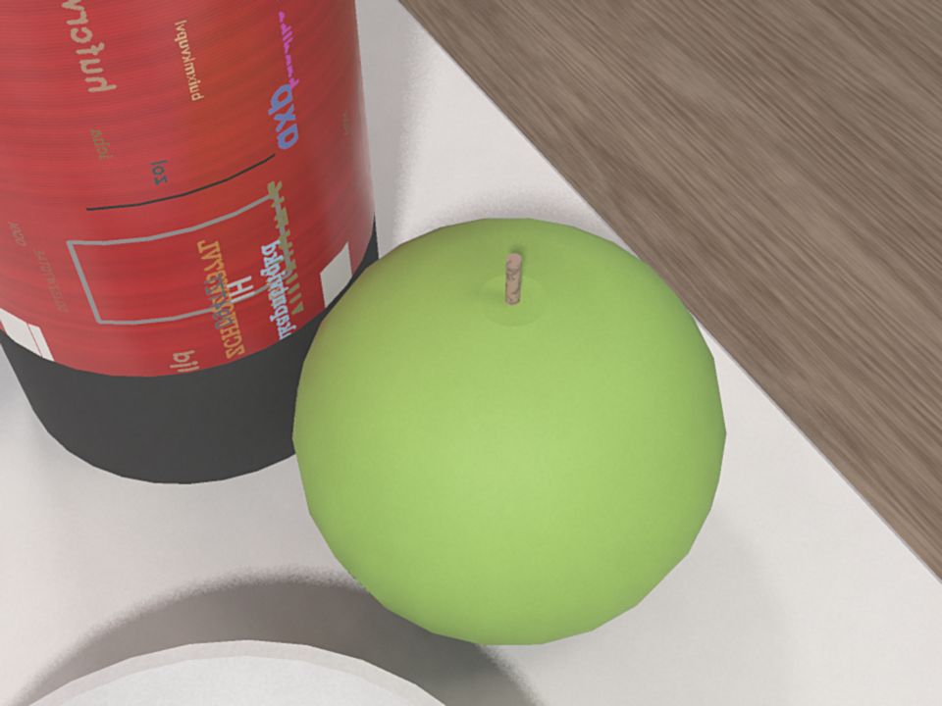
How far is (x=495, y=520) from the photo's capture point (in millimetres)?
197

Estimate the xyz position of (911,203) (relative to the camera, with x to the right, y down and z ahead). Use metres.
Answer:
(0.590, -0.200, 1.641)

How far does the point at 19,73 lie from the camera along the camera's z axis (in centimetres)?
18.3

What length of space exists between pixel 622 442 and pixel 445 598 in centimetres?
4.1

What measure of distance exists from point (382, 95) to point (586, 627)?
7.43 inches

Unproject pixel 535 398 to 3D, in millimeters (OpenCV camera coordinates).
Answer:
(10, 7, 198)

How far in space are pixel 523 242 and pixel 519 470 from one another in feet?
0.144

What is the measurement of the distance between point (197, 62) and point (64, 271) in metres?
0.052

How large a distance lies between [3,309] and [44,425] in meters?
0.048

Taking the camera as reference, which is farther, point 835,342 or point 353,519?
point 835,342

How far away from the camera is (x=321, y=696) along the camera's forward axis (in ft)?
0.714

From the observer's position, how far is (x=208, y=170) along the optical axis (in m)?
0.206

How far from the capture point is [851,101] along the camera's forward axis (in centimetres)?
177.0

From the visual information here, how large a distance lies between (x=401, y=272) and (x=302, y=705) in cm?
8.0

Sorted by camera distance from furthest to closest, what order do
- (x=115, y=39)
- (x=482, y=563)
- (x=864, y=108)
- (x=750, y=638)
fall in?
(x=864, y=108)
(x=750, y=638)
(x=482, y=563)
(x=115, y=39)

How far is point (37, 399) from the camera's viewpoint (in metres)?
0.267

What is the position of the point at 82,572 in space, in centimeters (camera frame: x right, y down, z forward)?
(-8.2, 4.6, 26.0)

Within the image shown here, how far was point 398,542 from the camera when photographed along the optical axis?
20.5cm

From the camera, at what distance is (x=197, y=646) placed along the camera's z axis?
21.7 centimetres

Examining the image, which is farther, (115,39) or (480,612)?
(480,612)

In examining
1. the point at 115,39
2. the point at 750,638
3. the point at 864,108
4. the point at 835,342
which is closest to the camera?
the point at 115,39

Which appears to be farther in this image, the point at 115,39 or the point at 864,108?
the point at 864,108

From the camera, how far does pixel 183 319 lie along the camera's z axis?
9.05 inches
